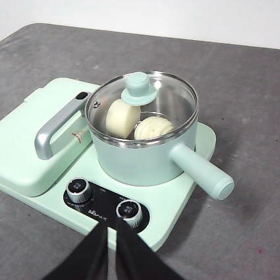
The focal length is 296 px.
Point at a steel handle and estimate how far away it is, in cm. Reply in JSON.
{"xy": [56, 126], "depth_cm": 44.4}
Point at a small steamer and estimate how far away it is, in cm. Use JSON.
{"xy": [145, 141], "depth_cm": 36.4}
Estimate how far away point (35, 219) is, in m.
0.481
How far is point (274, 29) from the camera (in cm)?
68.8
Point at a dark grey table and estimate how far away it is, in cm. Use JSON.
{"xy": [263, 250], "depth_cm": 38.8}
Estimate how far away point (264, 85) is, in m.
0.623
